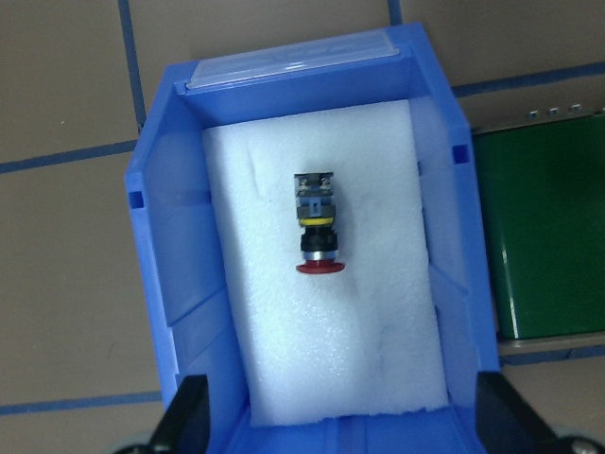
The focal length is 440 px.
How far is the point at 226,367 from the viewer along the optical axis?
1.137 ft

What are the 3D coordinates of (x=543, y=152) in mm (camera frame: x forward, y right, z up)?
(301, 164, 52)

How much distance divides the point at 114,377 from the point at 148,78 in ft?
0.932

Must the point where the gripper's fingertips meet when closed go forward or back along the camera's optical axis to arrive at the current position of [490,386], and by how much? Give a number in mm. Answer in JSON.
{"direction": "back", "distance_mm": 25}

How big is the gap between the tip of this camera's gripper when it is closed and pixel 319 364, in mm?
214

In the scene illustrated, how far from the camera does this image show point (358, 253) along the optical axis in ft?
1.173

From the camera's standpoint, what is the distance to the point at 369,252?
357 mm

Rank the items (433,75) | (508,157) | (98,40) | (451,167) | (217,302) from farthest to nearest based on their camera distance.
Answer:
(98,40) > (217,302) > (508,157) > (433,75) > (451,167)

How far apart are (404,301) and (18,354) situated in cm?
37.7

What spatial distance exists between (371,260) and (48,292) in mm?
312

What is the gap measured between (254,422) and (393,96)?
0.968 feet

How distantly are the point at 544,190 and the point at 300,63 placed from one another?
0.636 feet

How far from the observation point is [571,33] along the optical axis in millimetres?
361

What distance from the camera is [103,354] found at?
1.383 feet

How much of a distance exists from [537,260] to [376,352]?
142 millimetres

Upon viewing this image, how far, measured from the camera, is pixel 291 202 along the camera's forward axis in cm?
36.1

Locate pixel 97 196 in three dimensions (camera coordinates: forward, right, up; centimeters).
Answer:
(41.1, -19.4, 3.0)

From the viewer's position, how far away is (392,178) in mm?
351

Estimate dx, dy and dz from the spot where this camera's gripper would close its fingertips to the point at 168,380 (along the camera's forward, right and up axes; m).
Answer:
(0.112, -0.097, -0.037)

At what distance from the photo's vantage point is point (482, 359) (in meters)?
0.249

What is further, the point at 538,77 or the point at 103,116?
the point at 103,116

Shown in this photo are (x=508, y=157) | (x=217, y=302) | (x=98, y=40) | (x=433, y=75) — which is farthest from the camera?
(x=98, y=40)

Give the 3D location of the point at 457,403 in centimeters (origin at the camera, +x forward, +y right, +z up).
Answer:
(33.6, 11.6, -13.4)

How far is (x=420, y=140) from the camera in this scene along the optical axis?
32.4cm

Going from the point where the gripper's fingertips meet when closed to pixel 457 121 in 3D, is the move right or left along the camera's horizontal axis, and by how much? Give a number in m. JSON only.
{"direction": "right", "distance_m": 0.072}

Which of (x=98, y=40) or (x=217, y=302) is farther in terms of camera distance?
(x=98, y=40)
